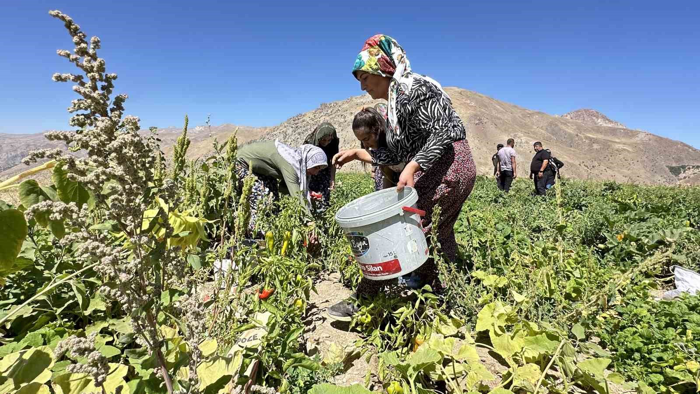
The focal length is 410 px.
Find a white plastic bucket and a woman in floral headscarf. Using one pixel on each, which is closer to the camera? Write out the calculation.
White plastic bucket: pixel (385, 233), depth ~ 165.3 cm
Woman in floral headscarf: pixel (414, 148), depth ~ 202.7 cm
Comparison: 165.3 < 202.7
Closer: white plastic bucket
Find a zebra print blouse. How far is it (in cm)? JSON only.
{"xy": [421, 128], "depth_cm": 191.2}
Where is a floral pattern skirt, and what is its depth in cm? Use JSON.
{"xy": [432, 195], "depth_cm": 201.3}
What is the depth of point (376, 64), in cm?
190.7
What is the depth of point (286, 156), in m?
2.92
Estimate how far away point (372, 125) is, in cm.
250.6
